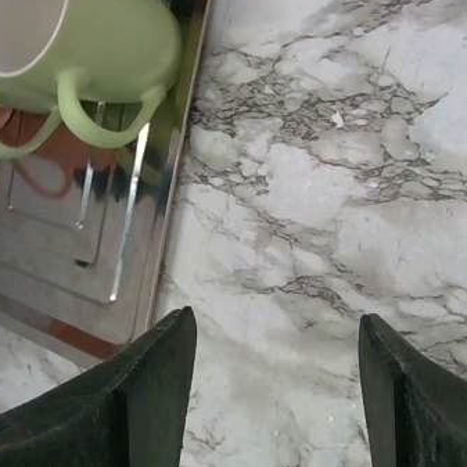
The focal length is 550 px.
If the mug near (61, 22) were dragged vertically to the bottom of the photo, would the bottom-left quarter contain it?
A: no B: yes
B
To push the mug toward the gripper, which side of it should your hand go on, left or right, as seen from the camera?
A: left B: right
A
